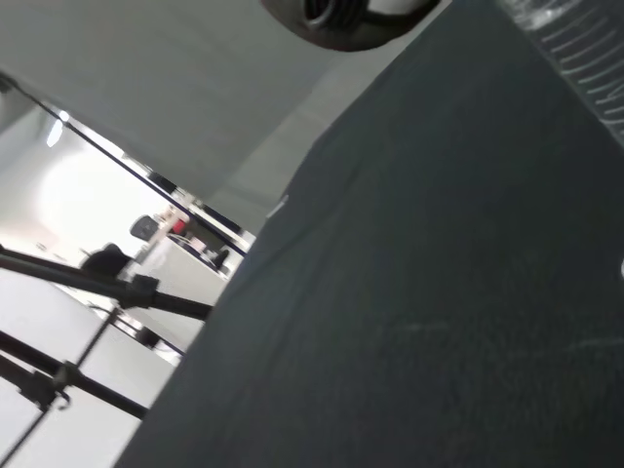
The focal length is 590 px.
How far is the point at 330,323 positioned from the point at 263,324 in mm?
119

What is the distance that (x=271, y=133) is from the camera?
133.8cm

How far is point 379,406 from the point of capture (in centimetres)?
22.5

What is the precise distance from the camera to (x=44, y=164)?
6470 millimetres

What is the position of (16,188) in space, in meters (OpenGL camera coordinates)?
(-3.241, 0.504, -6.532)

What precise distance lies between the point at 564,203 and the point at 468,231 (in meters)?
0.053

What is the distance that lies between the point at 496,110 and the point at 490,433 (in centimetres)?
21.2

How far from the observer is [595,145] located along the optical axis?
0.220 metres

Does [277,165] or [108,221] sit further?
[108,221]

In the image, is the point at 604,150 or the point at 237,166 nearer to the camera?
the point at 604,150

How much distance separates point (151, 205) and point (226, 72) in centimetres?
567.7

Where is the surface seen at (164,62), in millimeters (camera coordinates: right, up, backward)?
(-301, 346, -1202)

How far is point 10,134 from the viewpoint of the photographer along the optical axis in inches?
253.79

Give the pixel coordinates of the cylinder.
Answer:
[577, 44]

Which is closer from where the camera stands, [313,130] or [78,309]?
[313,130]

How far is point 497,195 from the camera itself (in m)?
0.260

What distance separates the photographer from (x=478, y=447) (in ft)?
0.549

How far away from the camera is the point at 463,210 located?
280mm
